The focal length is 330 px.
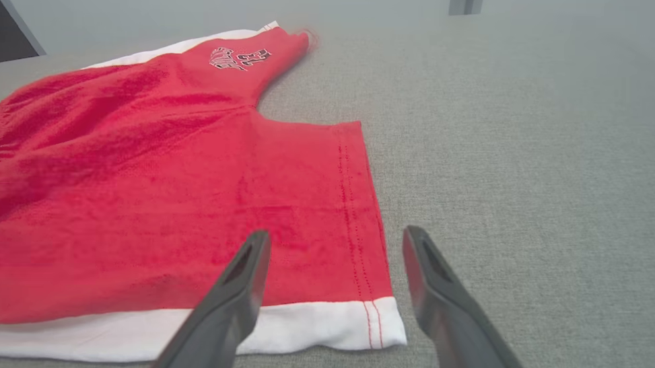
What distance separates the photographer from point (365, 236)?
18.1 centimetres

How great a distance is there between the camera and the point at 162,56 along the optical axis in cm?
33.5

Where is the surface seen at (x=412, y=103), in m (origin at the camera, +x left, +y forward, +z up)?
(-0.066, 0.264, 0.063)

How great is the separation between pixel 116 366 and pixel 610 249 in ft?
0.85

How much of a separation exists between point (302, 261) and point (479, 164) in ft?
0.42

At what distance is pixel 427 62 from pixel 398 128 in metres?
0.10

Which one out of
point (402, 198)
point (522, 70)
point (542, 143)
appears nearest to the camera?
point (402, 198)

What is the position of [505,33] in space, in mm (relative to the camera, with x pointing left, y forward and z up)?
(-182, 346, 153)

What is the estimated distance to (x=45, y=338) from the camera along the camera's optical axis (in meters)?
0.17

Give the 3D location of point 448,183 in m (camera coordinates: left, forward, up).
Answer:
(-0.075, 0.204, 0.000)

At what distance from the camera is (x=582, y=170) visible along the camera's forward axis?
8.00 inches

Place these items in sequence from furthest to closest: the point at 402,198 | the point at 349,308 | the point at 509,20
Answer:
the point at 509,20 → the point at 402,198 → the point at 349,308

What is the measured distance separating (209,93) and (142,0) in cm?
60.3

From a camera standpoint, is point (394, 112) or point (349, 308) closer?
point (349, 308)

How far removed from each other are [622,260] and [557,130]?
10.3 cm

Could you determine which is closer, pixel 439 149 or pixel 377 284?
pixel 377 284

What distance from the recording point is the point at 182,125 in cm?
25.1

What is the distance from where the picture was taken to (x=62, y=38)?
0.79m

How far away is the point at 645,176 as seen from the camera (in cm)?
19.7

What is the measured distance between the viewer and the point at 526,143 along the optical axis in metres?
0.22

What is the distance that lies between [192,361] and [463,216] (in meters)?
0.17

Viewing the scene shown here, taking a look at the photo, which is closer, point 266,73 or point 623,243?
point 623,243

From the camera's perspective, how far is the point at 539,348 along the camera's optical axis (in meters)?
0.14
